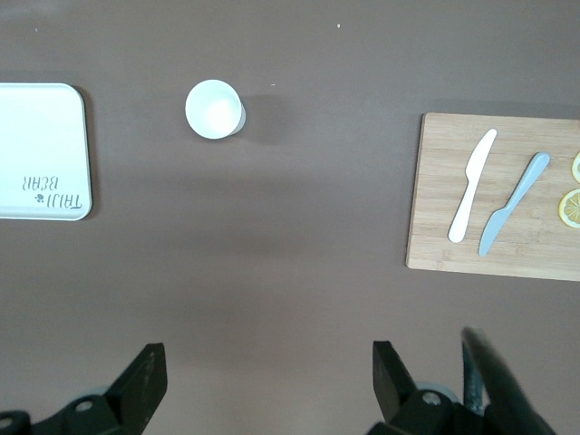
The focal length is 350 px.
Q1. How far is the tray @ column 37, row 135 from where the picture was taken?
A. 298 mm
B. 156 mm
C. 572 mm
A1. C

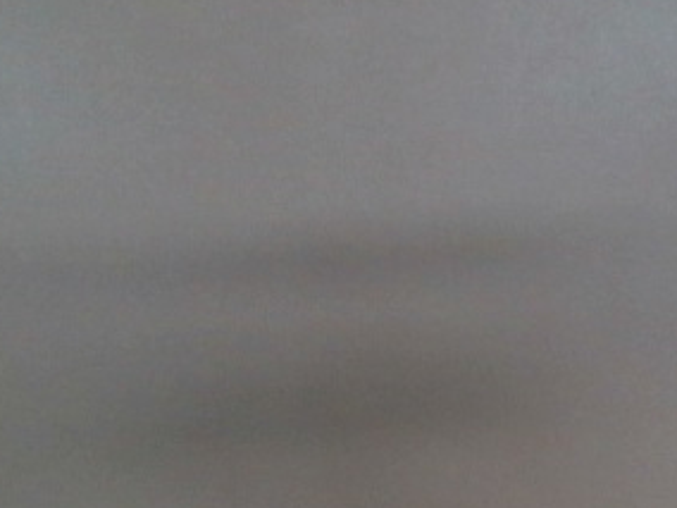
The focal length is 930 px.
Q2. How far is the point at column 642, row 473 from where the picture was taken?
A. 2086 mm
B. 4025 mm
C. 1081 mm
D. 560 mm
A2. D

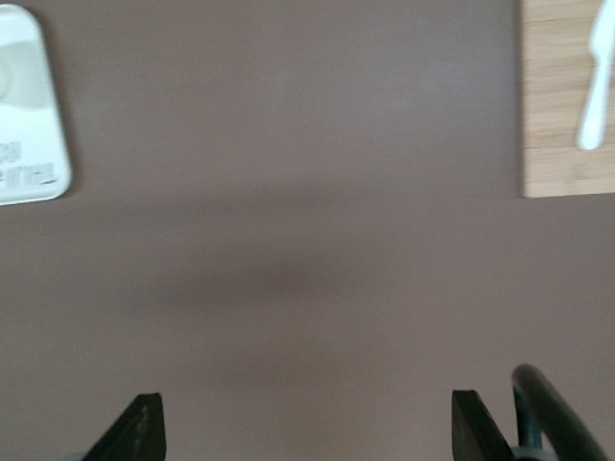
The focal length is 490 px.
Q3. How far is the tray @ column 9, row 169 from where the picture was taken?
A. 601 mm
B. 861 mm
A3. A

